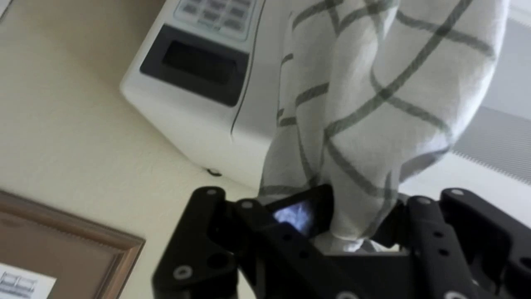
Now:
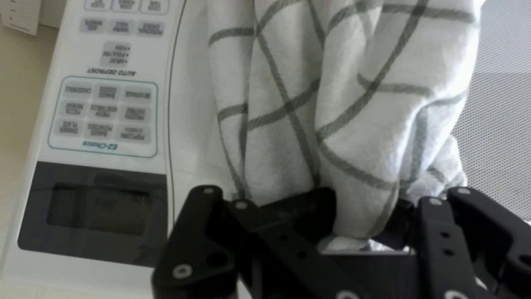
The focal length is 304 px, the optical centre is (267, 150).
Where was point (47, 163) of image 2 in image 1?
[170, 27]
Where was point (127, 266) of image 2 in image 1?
[210, 102]
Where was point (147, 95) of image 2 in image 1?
[248, 3]
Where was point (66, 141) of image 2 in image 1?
[186, 16]
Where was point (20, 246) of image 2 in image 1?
[140, 71]
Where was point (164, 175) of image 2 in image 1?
[247, 54]
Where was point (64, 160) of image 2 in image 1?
[182, 27]
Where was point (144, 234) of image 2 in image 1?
[225, 86]
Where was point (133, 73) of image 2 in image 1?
out of view
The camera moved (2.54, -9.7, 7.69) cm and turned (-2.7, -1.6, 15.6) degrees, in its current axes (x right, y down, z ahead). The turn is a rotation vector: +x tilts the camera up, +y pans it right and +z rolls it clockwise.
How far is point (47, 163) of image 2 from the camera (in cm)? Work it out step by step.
Match in image 1: (170, 27)
Lens distortion: small
Without the rotation = (170, 27) rotated by (2.7, 1.6, -15.6) degrees = (146, 42)
Parallax in y = 42 - 163 = -121 px
Pixels from centre = 42 - 150 = -108 px
Depth = (focal length × move down - pixels from centre × move ahead) / parallax = (304 × (-9.7) - (-108) × 7.69) / (-121) = (-2948.8 - (-830.52)) / (-121) = -2118.28 / (-121) = 17.5 cm
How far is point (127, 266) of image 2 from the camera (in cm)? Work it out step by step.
Match in image 1: (210, 102)
Lens distortion: small
Without the rotation = (210, 102) rotated by (2.7, 1.6, -15.6) degrees = (206, 104)
Parallax in y = 104 - 266 = -162 px
Pixels from centre = 104 - 150 = -46 px
Depth = (focal length × move down - pixels from centre × move ahead) / parallax = (304 × (-9.7) - (-46) × 7.69) / (-162) = (-2948.8 - (-353.74)) / (-162) = -2595.06 / (-162) = 16.0 cm
